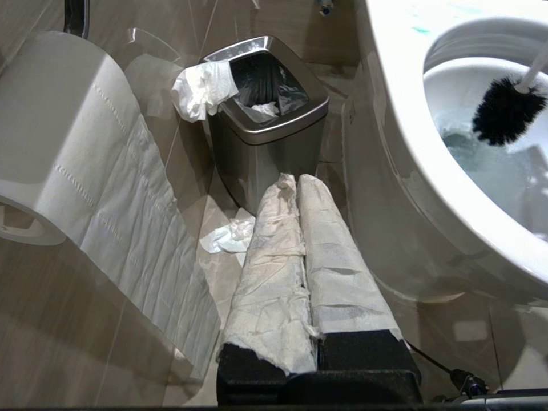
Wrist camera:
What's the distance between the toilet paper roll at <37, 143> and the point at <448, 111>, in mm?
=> 654 millimeters
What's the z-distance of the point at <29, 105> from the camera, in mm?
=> 181 millimeters
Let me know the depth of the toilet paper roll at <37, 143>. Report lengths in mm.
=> 172 millimeters
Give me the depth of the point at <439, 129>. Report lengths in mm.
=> 668 millimeters
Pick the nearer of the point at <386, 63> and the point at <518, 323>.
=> the point at <386, 63>
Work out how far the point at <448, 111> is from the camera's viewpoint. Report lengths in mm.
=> 660 millimeters
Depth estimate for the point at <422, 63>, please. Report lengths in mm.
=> 509 millimeters
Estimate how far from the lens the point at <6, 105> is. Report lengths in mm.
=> 177 millimeters
